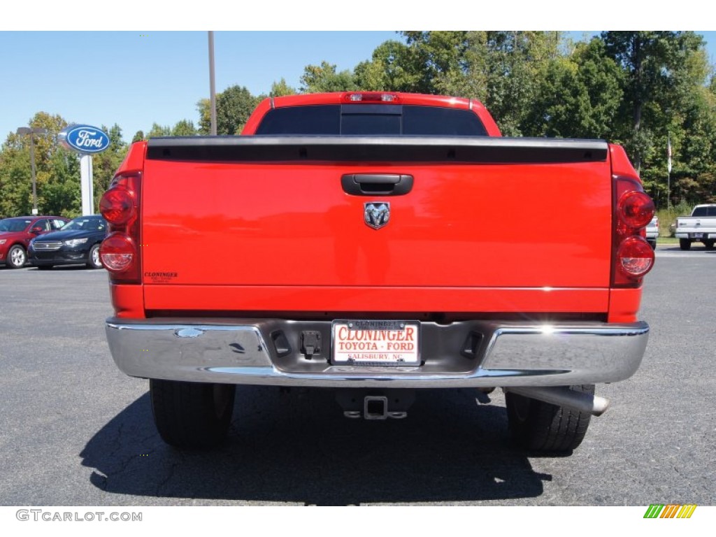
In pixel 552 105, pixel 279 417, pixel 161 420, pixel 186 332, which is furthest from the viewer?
pixel 552 105

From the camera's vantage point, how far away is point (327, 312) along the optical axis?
296 centimetres

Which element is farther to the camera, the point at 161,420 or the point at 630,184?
the point at 161,420

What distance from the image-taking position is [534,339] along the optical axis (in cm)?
282

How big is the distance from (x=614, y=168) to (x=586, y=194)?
178mm

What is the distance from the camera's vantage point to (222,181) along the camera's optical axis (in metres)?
2.91

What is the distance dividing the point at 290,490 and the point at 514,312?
1368mm

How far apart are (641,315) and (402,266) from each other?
23.3ft

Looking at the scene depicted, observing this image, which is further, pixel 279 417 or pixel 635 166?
pixel 635 166

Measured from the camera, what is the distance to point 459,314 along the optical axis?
296cm

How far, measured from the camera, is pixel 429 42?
46906mm

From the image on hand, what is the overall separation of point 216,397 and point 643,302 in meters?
8.27

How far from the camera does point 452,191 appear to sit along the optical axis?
2918 mm

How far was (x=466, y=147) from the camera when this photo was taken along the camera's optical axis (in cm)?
291

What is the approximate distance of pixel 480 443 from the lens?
4039 millimetres

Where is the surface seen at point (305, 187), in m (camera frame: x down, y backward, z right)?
(-0.34, -2.92, -0.22)

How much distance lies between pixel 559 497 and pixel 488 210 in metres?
1.41

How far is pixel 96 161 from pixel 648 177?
49.8 metres

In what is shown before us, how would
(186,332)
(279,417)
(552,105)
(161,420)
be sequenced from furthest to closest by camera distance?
(552,105) → (279,417) → (161,420) → (186,332)

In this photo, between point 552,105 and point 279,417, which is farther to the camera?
point 552,105

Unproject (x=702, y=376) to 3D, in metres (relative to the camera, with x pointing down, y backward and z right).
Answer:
(0.89, -5.70, 2.83)

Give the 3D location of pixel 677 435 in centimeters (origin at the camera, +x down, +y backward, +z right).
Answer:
(99, -413, 190)

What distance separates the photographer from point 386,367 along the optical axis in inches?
115
